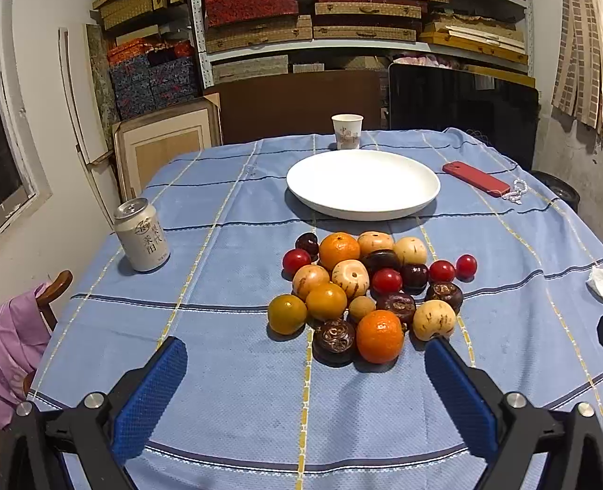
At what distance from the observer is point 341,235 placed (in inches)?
12.90

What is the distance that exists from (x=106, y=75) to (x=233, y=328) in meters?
1.781

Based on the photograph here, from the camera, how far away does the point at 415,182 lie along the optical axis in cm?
48.1

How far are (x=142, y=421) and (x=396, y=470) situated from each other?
0.181 meters

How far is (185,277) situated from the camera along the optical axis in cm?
35.3

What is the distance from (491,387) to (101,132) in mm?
1824

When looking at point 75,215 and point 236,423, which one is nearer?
point 236,423

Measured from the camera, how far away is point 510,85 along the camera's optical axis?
1121 millimetres

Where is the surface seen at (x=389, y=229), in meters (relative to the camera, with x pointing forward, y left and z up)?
(0.395, -0.124, 0.022)

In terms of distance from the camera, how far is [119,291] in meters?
0.334

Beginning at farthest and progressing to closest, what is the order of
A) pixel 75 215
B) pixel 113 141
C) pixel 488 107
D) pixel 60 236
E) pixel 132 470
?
pixel 113 141, pixel 488 107, pixel 75 215, pixel 60 236, pixel 132 470

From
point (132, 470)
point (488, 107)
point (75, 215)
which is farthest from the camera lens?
point (488, 107)

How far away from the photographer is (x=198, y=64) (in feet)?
4.077

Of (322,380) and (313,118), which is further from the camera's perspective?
(313,118)

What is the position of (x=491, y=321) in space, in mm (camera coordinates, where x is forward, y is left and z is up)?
(250, -200, -79)

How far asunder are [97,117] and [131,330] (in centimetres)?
154.7

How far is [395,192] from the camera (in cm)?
47.0

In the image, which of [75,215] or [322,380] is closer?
[322,380]

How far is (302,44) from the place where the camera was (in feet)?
3.901

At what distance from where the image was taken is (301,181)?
0.494 meters

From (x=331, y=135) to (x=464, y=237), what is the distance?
51.4 cm

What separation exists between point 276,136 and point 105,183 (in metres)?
1.010

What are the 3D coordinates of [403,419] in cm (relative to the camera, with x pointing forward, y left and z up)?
(18.7, -8.0, -13.6)
